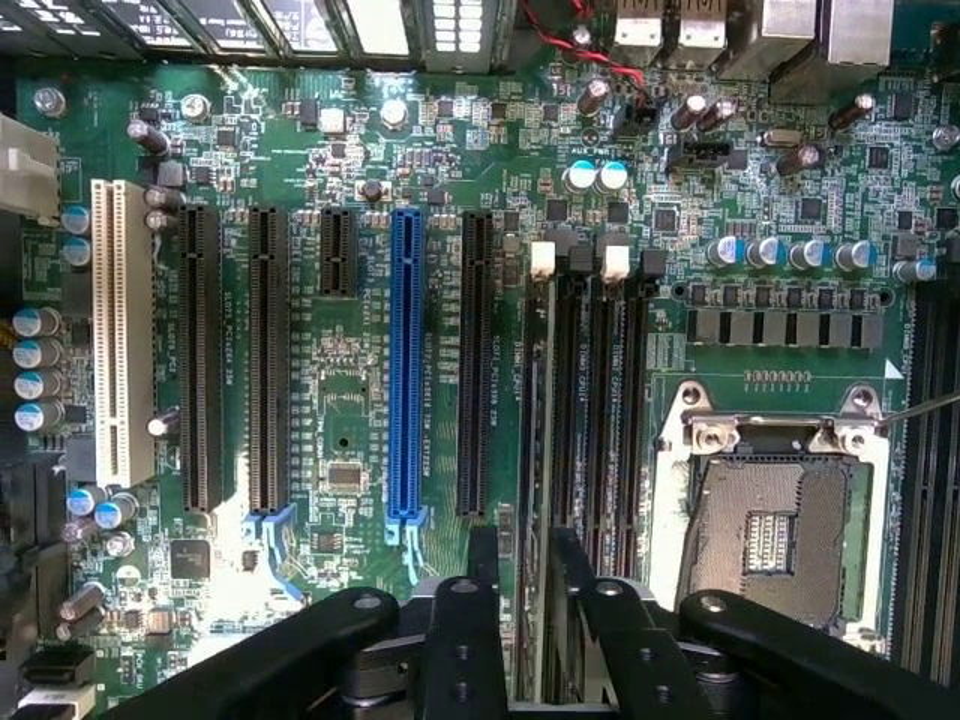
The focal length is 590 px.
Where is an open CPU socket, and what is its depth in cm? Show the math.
Location: (773, 518)
Edges: (652, 503), (883, 517)
Span in the image = √((883 - 652)² + (517 - 503)²) = 231 px
Physical span ≈ 7.7 cm
Distance = focal length · physical span / span in the image = 590 · 7.7 / 231 = 19.7 cm
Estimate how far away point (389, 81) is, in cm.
17.5
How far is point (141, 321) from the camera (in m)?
0.169
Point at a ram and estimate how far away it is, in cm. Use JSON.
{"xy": [546, 438], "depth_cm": 18.2}
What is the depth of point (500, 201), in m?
0.178
